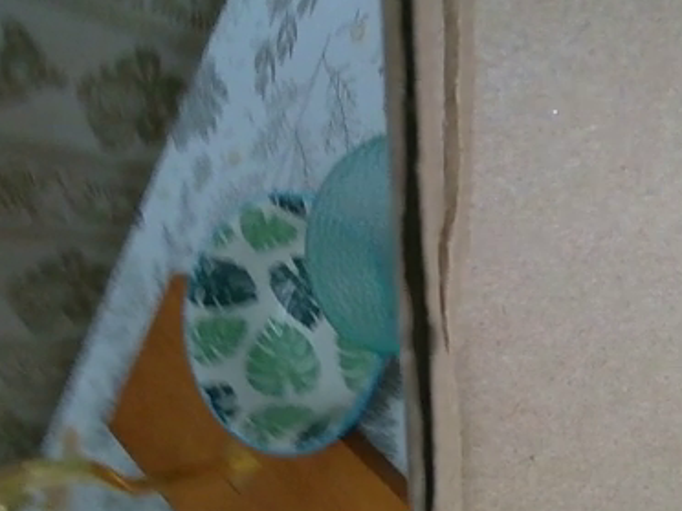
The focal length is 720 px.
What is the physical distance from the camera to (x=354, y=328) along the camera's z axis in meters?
0.262

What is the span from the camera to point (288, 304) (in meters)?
0.390

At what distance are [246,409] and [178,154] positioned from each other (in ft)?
0.607

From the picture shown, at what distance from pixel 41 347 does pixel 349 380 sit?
0.870ft

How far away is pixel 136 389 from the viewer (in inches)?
18.06

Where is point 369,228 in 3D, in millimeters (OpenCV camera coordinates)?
(10, -9, 255)

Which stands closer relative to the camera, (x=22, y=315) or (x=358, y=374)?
(x=358, y=374)

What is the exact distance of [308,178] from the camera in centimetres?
40.3

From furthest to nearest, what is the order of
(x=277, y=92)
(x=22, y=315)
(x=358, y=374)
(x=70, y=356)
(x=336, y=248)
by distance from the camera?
(x=70, y=356) > (x=22, y=315) > (x=277, y=92) > (x=358, y=374) > (x=336, y=248)

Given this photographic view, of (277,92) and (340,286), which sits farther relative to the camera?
(277,92)

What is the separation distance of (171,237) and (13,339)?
0.136m

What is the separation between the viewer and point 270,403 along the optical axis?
0.367 meters

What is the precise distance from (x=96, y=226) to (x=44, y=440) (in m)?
0.192

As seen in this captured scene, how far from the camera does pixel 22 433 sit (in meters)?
0.552

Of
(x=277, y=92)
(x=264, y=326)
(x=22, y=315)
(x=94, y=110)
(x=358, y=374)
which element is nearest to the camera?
(x=358, y=374)

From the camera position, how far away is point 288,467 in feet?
1.242

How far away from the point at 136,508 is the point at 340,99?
30.2 centimetres

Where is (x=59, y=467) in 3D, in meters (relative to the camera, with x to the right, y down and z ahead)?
(-0.118, 0.090, 0.308)

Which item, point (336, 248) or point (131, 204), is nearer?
point (336, 248)

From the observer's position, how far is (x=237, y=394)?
0.367 meters

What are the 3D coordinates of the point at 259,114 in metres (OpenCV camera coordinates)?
(-0.046, -0.081, 0.428)

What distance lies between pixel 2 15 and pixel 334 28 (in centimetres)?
16.7

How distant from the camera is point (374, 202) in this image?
0.831ft
